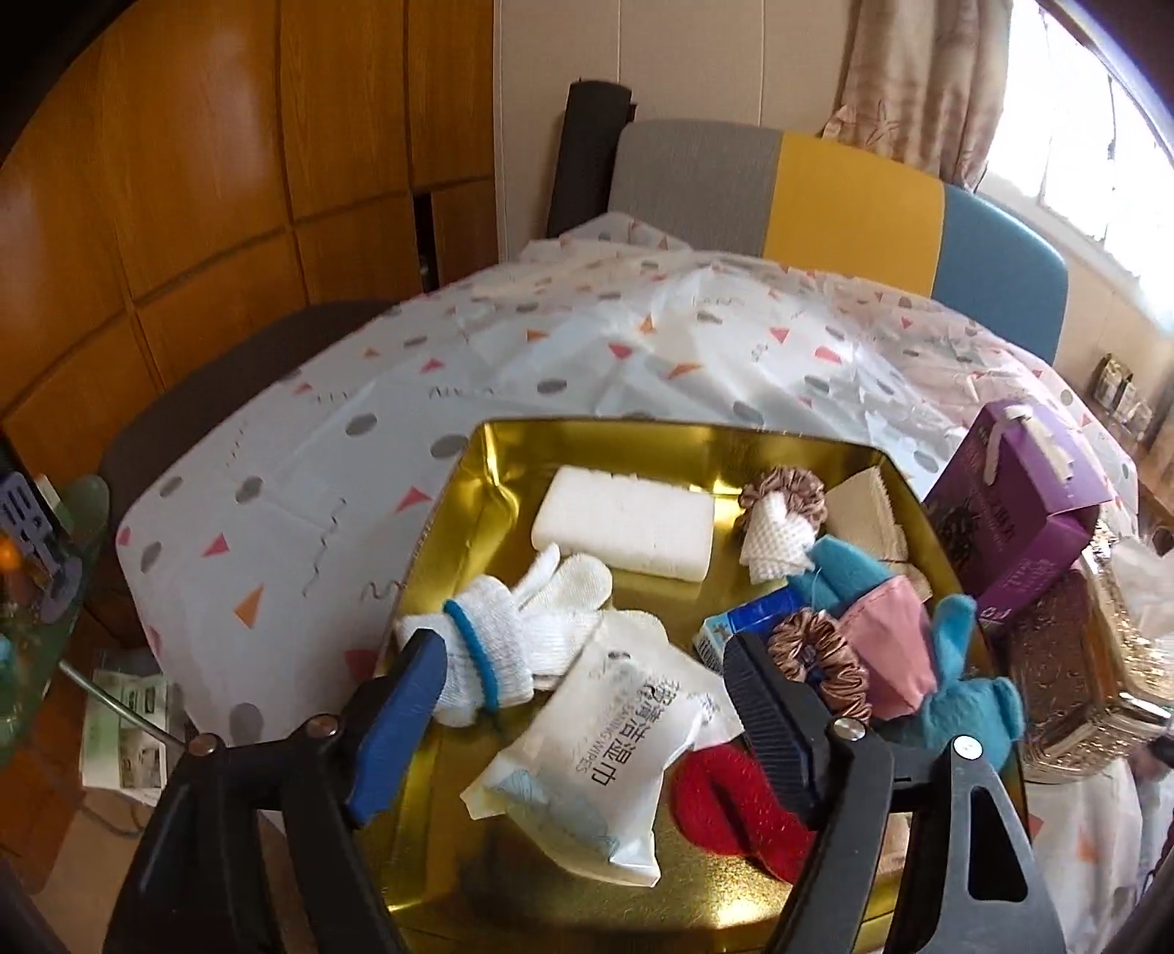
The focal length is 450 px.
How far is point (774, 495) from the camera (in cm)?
24.2
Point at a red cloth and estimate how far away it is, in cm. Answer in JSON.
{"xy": [734, 800], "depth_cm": 14.6}
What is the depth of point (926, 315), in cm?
61.2
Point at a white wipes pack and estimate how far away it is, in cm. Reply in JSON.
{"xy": [595, 756], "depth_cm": 14.5}
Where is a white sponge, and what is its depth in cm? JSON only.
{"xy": [624, 522], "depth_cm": 24.8}
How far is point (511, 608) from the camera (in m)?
0.18
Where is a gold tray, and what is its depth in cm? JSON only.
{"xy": [470, 478], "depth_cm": 26.4}
